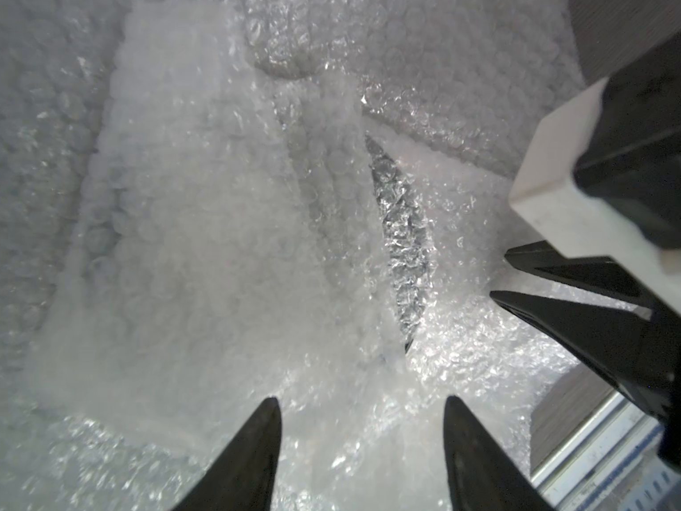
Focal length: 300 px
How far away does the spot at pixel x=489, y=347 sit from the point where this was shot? The depth is 184 mm.
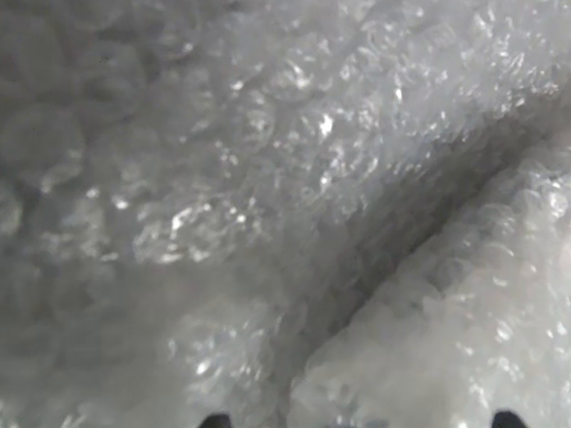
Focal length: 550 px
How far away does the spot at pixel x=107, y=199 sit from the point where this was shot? The depth is 97 mm.
